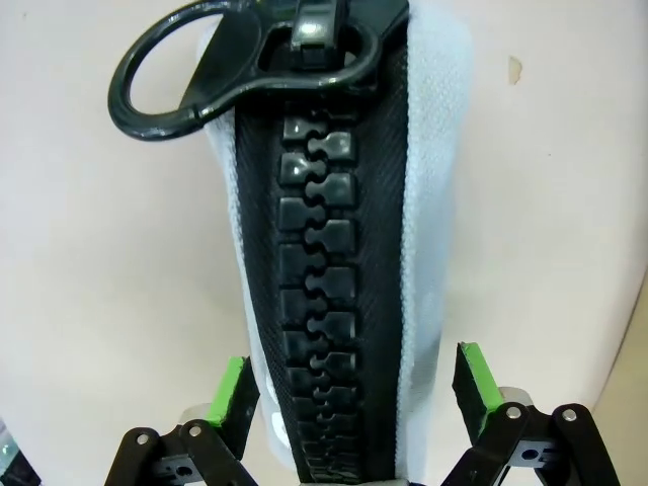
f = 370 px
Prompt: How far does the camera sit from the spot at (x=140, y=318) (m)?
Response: 0.176 m

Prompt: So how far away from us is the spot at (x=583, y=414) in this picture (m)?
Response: 0.078 m

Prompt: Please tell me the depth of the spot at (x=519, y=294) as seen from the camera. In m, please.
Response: 0.175 m

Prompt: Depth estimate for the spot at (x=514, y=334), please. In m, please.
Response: 0.183 m

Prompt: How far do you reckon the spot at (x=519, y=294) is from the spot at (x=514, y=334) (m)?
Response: 0.025 m

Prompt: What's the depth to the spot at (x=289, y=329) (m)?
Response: 0.081 m

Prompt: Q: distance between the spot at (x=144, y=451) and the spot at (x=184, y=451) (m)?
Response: 0.012 m

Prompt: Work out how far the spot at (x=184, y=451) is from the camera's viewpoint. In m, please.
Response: 0.086 m

